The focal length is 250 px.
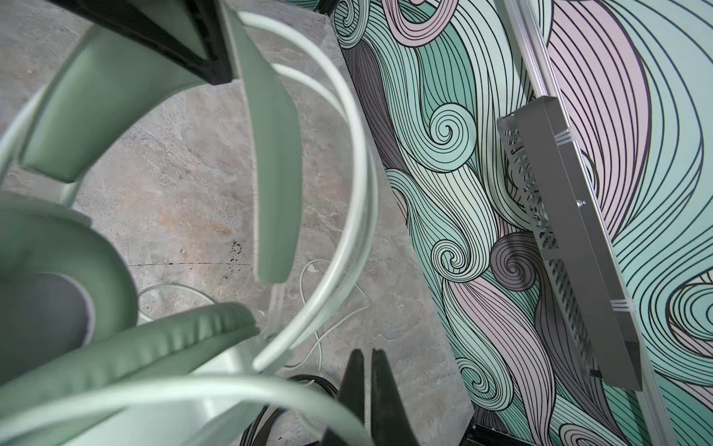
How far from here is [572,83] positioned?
418mm

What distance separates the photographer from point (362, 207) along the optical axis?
10.6 centimetres

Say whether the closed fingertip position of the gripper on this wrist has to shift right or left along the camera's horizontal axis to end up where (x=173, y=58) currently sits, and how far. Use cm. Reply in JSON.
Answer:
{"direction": "left", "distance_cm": 10.2}

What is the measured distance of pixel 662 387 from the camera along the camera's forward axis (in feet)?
1.43

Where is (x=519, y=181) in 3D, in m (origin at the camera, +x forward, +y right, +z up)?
(0.373, 0.226, 0.052)

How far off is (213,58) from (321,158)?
1.400ft

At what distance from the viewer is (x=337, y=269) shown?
0.337 ft

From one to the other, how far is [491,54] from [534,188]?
0.29 m

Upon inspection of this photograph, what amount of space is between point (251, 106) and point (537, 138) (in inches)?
14.57

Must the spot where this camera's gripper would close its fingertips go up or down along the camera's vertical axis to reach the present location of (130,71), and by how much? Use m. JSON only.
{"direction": "up", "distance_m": 0.121}

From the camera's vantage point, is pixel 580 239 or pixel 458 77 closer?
pixel 580 239

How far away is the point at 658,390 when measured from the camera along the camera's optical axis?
434 mm

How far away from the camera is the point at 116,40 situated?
120mm

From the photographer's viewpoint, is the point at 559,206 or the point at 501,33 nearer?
the point at 559,206

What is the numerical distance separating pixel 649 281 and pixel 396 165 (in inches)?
21.05

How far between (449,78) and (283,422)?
27.02 inches

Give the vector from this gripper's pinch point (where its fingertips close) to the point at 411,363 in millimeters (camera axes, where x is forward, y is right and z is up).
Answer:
(512, 110, -275)

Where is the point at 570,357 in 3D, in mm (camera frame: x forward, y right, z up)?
(530, 430, -274)

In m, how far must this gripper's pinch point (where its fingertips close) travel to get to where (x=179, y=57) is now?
0.17

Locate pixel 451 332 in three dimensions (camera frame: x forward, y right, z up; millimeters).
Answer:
(721, 244, -302)

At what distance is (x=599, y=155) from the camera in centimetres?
41.8

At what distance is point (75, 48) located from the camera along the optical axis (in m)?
0.12

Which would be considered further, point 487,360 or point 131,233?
point 487,360

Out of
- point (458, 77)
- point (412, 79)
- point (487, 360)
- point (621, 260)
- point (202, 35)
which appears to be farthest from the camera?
point (487, 360)

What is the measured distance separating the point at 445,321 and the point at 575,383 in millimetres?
293

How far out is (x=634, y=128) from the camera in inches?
15.11

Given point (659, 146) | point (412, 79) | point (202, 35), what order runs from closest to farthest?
point (202, 35) < point (659, 146) < point (412, 79)
